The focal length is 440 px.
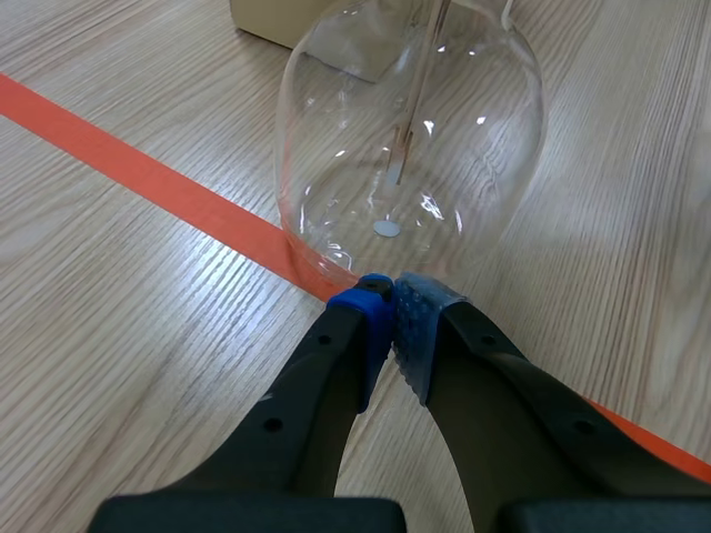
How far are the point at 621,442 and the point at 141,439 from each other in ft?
0.468

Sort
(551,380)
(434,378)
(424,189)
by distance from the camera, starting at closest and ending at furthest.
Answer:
(551,380), (434,378), (424,189)

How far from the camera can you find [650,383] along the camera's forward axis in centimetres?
17.5

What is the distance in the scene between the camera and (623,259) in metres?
0.205

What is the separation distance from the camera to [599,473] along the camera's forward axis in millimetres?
57

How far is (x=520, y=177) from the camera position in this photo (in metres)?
0.226

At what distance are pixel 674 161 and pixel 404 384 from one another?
20.9cm

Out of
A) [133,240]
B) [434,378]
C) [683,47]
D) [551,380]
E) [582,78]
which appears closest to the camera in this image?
[551,380]

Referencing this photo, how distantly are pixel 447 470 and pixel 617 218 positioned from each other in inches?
6.06

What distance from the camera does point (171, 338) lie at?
165 mm

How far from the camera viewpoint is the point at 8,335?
0.522 ft

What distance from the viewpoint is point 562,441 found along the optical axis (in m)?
0.063

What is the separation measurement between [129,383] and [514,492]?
13.5cm

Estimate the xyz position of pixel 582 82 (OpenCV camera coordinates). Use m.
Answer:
(0.141, -0.122, 0.273)

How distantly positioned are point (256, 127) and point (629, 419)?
0.213 m

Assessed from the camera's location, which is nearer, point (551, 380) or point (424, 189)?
point (551, 380)

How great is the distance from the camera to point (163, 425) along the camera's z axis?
149mm

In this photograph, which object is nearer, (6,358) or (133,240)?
(6,358)

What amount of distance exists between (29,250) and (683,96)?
37.3 centimetres

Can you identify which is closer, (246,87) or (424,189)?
(424,189)

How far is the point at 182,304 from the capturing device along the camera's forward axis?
0.172 meters

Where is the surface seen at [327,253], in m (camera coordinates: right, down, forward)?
(-0.014, -0.009, 0.188)

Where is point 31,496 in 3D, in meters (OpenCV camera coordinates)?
(-0.102, 0.069, 0.135)
